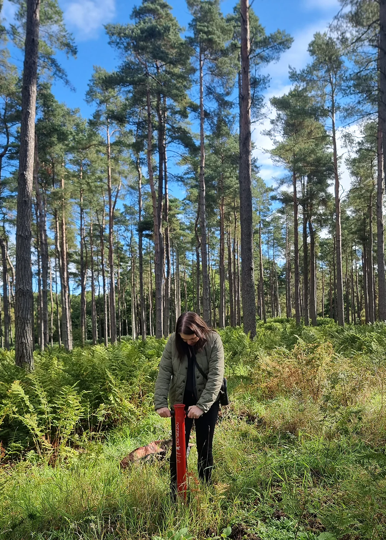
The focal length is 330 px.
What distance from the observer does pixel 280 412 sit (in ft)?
15.9

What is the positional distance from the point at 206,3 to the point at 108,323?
1679 inches

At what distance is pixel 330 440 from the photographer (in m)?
3.85

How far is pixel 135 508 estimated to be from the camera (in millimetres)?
2691

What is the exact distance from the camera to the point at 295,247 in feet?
68.3

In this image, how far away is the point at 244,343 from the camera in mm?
9094

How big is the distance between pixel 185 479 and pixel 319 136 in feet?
64.5

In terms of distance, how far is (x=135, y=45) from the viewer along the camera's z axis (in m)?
14.0

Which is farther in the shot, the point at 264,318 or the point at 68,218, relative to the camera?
the point at 264,318

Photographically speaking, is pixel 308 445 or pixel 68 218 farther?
pixel 68 218

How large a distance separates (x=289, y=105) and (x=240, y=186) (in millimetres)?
9335

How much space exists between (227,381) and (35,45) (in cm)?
837

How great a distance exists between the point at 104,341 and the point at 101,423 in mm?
24058

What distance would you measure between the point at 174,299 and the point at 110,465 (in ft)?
136

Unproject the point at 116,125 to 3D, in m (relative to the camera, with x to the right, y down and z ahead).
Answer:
(-4.55, -8.61, 19.80)

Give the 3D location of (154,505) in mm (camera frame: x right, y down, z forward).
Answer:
(-331, 2021, 2842)

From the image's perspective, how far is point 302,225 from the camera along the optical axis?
73.3 feet

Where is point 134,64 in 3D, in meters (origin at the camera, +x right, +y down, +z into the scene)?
(-2.56, -9.03, 14.59)

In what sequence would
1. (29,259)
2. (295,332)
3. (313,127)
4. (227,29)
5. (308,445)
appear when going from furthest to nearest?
(313,127) > (227,29) > (295,332) > (29,259) > (308,445)

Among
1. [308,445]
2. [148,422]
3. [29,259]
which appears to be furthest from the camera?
[29,259]

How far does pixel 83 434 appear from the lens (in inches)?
182

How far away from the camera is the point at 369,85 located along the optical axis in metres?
10.8

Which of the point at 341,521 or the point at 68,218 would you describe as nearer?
the point at 341,521
